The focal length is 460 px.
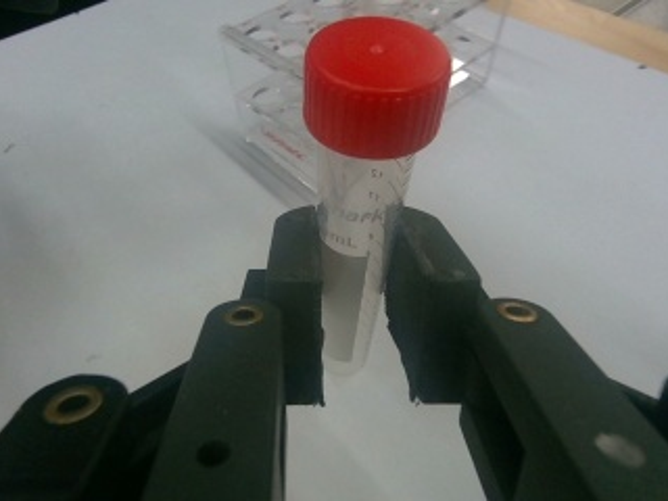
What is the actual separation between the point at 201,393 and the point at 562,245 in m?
0.23

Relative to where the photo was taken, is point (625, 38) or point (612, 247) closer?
point (612, 247)

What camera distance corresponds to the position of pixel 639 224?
242 millimetres

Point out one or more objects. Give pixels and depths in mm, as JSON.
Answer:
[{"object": "red-capped tube", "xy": [364, 188], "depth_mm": 70}]

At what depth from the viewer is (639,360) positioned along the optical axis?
19.8cm

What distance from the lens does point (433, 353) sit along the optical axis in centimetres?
7.9

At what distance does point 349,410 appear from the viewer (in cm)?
18.8

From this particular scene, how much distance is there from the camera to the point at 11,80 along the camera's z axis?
339mm

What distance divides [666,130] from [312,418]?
27.8 cm

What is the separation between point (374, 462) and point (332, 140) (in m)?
0.15

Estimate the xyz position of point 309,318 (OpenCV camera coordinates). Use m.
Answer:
(-0.004, 0.011, 0.077)

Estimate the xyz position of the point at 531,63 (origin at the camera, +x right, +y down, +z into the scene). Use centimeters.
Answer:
(14.3, -13.6, 33.3)

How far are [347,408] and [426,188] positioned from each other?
0.13m

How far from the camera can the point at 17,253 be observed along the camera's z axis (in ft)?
0.79

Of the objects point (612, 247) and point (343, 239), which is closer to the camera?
point (343, 239)

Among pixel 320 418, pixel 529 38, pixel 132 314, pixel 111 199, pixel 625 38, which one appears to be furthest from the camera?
pixel 625 38

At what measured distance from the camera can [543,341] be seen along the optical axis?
6.6cm

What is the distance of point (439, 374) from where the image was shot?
8.1 cm
